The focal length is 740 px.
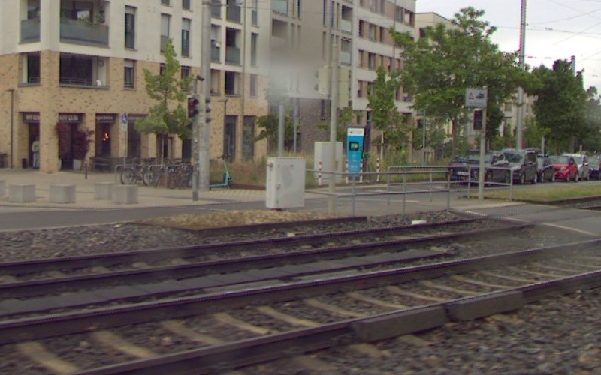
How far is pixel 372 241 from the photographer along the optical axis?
11.4m

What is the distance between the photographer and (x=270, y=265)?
28.7 feet

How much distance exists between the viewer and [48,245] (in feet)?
33.3

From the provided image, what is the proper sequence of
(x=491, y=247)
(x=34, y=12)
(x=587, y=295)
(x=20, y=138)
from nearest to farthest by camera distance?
(x=587, y=295) < (x=491, y=247) < (x=34, y=12) < (x=20, y=138)

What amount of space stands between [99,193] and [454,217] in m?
9.42

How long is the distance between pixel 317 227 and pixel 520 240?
3.14 metres

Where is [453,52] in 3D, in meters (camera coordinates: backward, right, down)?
(-41.47, 7.89, -6.95)

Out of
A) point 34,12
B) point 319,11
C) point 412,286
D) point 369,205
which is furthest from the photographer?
point 319,11

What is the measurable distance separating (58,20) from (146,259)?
28.6m

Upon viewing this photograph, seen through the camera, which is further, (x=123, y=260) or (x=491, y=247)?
(x=491, y=247)

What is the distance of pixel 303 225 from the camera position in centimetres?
1372

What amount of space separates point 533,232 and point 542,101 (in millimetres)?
50209

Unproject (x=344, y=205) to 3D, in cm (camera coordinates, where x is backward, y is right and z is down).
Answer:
(-1721, 91, 38)

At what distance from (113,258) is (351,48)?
66550 mm

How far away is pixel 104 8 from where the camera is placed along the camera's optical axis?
38.5 m

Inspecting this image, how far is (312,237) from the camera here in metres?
12.9

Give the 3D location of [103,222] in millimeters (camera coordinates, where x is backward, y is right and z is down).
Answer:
(-11978, -3260, 569)

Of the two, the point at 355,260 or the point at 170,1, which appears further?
the point at 170,1

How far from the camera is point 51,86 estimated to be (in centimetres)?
3480

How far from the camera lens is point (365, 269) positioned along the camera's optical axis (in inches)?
337

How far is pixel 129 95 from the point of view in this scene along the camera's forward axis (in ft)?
134

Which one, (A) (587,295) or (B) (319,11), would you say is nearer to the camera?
(A) (587,295)

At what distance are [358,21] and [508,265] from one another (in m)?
68.0
